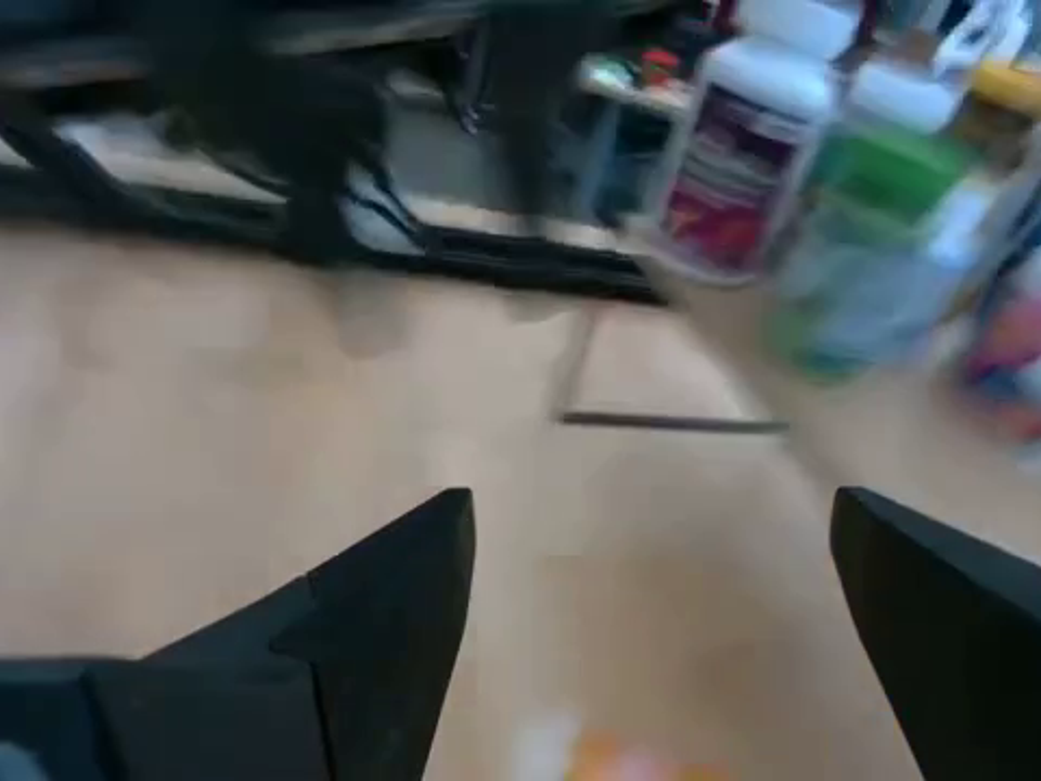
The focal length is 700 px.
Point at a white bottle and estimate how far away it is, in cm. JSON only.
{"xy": [742, 144], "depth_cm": 30.9}
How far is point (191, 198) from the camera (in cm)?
52.3
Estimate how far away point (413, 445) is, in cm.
40.4
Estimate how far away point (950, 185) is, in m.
0.256
